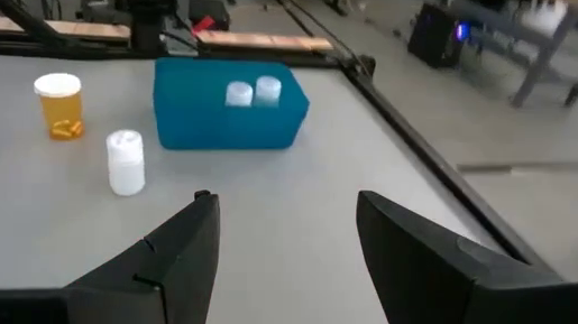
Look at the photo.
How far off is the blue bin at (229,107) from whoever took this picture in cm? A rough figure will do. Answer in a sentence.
I'd say 42 cm.
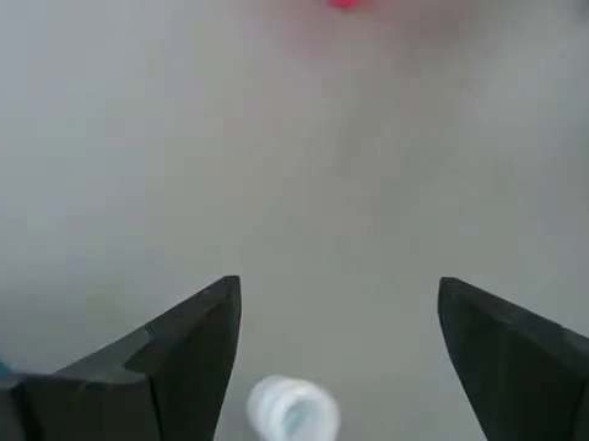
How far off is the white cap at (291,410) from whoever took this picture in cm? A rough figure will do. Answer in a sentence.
I'd say 21 cm.
